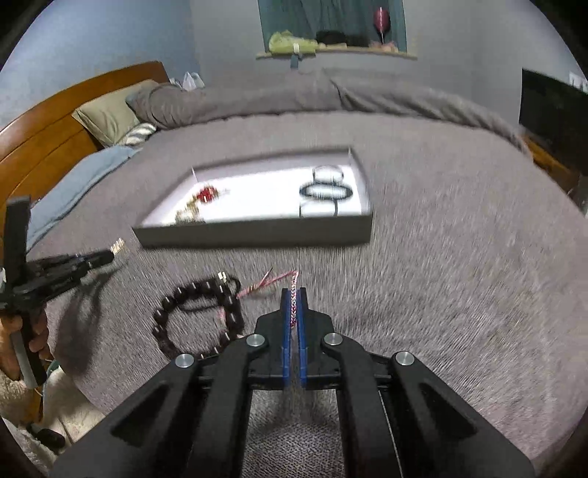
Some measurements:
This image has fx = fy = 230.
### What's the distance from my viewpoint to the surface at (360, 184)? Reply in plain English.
In this image, the depth of the surface at (360, 184) is roughly 27.2 cm.

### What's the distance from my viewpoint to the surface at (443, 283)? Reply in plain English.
In this image, the depth of the surface at (443, 283) is roughly 16.2 cm.

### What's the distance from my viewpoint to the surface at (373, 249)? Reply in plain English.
In this image, the depth of the surface at (373, 249) is roughly 20.3 cm.

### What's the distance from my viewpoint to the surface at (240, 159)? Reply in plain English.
In this image, the depth of the surface at (240, 159) is roughly 36.7 cm.

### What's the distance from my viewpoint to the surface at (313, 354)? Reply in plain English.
In this image, the depth of the surface at (313, 354) is roughly 7.4 cm.

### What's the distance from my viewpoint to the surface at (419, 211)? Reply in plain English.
In this image, the depth of the surface at (419, 211) is roughly 23.9 cm.

